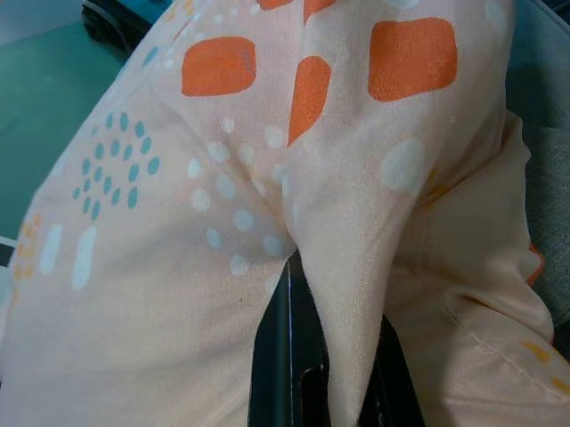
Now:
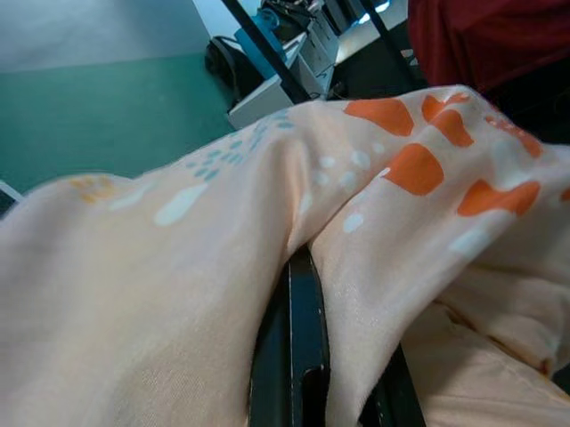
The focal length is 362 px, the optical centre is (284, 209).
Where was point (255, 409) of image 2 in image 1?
on the gripper
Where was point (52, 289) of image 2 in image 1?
out of view
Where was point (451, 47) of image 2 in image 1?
out of view
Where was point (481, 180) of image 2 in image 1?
moved
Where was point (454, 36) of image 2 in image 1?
out of view
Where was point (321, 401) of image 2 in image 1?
on the gripper
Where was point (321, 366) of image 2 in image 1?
on the gripper
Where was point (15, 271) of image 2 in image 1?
out of view
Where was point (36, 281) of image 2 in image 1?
out of view
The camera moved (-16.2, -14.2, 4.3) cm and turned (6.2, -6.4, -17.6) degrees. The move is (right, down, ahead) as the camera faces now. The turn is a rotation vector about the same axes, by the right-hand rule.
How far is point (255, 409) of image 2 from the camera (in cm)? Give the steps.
Match in image 1: it moves with the camera, so can't triangulate
Depth: about 6.0 cm
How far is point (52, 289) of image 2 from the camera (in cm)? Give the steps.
Match in image 1: out of view, so can't triangulate
Depth: about 12.5 cm
